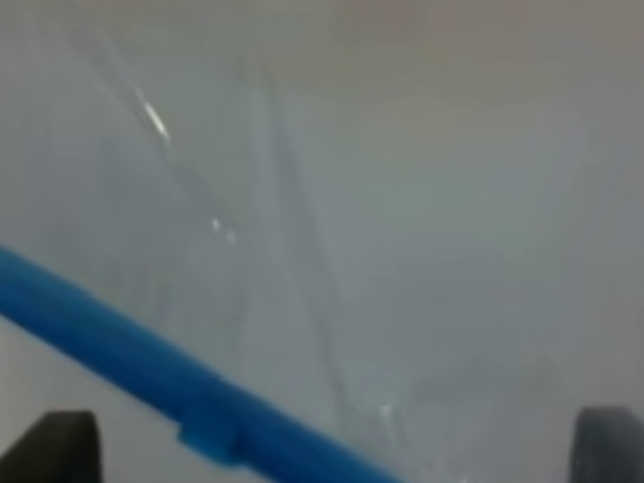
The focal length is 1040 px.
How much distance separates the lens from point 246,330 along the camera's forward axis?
0.891 feet

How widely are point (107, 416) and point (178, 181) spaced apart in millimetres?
130

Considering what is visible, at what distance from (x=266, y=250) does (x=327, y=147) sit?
0.137 ft

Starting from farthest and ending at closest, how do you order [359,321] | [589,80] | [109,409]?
[109,409]
[359,321]
[589,80]

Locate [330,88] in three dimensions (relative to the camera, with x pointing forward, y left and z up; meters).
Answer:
(0.208, -0.002, 0.031)

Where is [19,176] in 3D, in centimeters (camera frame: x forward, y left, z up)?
(32.6, 9.5, 2.0)

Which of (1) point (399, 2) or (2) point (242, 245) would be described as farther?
(2) point (242, 245)

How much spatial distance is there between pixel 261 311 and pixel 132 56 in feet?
0.23

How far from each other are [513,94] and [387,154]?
0.114 ft

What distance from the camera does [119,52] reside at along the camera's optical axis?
255mm

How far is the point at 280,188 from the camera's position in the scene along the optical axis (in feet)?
0.77

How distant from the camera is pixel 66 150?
29.7cm

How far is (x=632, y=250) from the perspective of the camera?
176 mm

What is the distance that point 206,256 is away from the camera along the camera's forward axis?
0.27 m

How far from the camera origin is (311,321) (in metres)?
0.25

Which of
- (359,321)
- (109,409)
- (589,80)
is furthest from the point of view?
(109,409)

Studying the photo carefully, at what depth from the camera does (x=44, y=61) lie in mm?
283

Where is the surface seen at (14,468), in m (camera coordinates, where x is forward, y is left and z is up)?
(0.100, 0.030, -0.022)

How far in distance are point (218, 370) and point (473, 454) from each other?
0.09 metres

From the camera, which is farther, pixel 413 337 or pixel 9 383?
pixel 9 383

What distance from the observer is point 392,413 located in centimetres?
24.3

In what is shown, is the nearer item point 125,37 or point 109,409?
point 125,37

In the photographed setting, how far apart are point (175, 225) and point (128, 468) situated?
0.429ft
